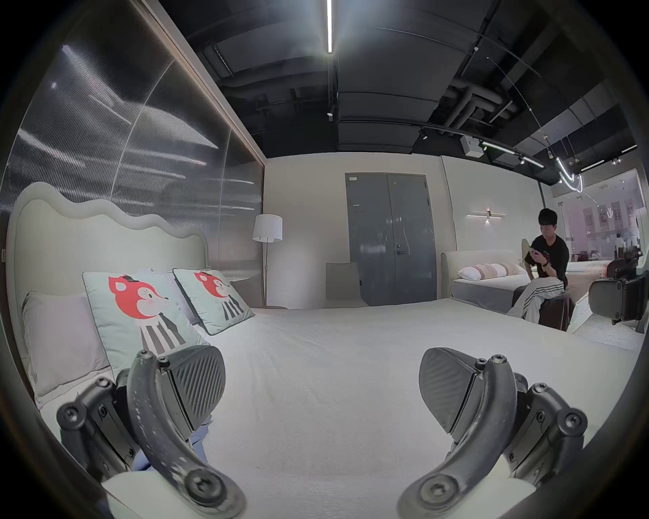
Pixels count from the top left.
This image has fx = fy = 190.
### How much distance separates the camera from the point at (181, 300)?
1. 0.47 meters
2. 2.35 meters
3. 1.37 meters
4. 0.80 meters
4

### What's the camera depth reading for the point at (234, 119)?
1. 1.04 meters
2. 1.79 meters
2

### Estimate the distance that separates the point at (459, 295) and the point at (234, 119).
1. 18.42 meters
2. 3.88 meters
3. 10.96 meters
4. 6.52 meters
2

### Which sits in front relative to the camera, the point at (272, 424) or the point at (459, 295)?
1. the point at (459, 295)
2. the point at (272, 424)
2

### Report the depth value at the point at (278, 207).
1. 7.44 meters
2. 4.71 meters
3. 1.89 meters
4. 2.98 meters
4

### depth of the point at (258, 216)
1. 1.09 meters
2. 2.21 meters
2

